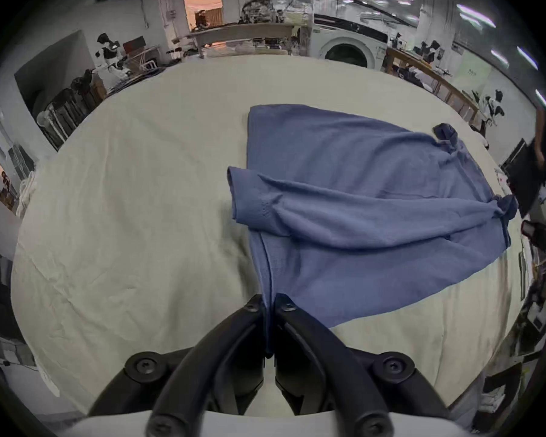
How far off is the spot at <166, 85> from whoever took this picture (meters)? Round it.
0.35 meters.

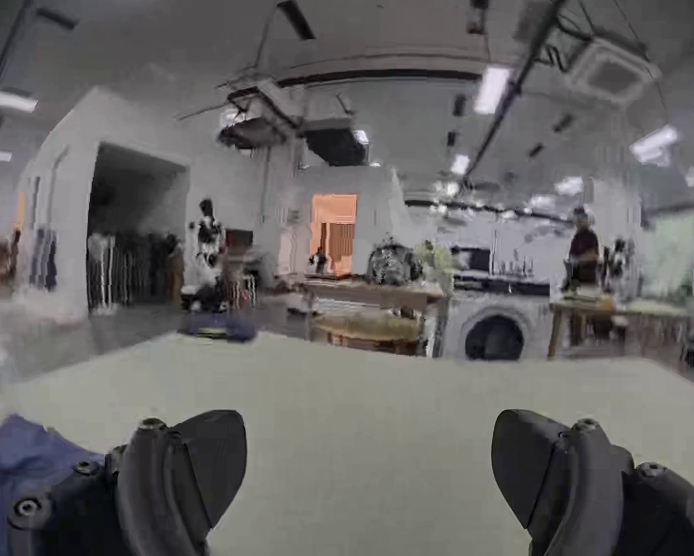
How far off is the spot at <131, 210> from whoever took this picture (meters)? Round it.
4.50 meters.

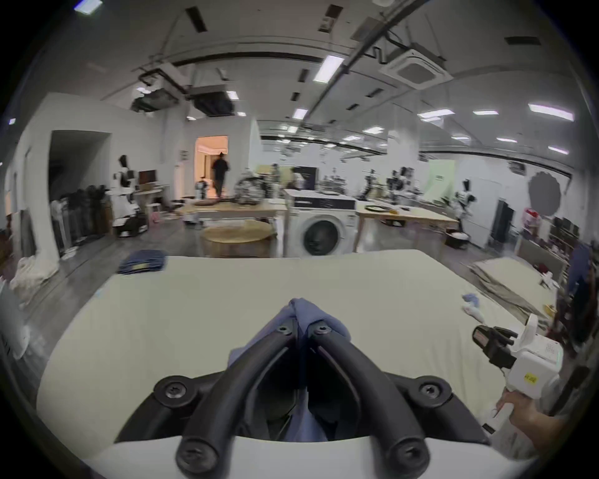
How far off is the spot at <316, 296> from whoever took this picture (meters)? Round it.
0.69 meters.

